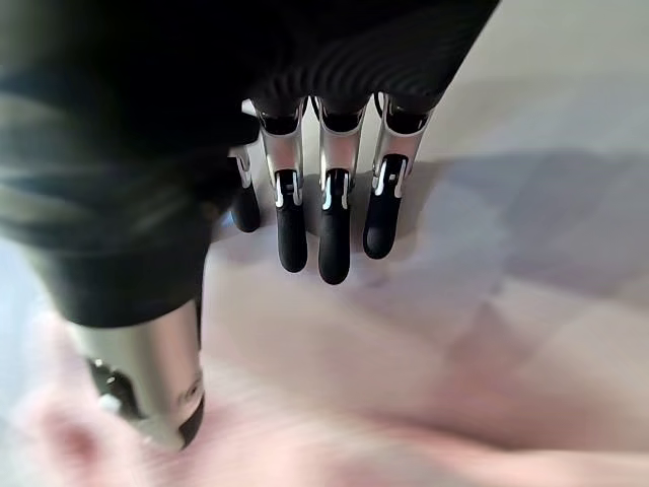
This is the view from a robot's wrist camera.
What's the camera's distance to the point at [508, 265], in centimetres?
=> around 15.8cm
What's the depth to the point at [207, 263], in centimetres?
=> around 18.9cm
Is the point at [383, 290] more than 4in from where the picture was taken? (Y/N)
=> Y
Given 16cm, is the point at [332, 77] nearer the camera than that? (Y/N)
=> Y
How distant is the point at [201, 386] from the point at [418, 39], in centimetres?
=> around 10.1cm
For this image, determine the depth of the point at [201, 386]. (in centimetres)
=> around 8.6cm
